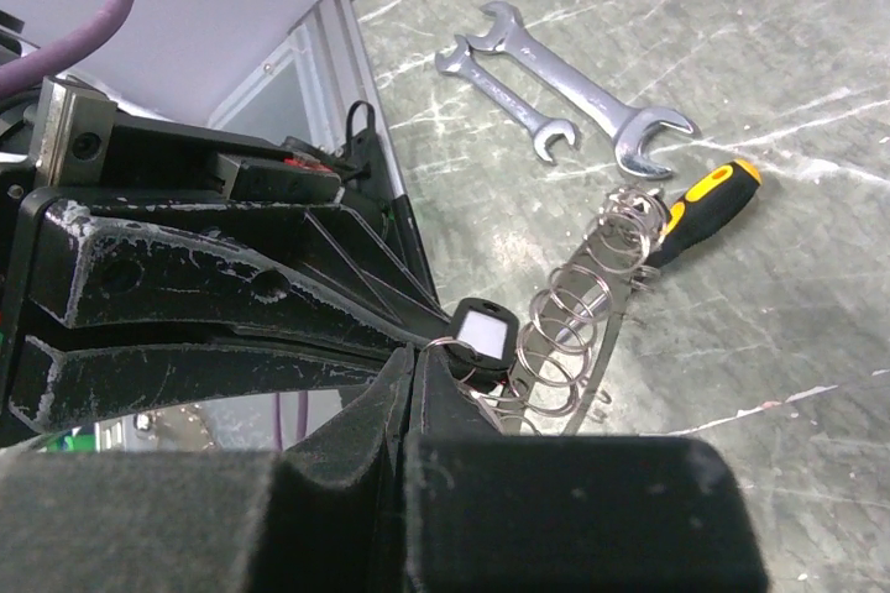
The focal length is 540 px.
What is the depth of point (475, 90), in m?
0.449
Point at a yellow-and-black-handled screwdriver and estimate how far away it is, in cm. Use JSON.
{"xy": [717, 197], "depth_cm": 30.1}
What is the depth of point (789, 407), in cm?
28.9
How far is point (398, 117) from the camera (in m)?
0.496
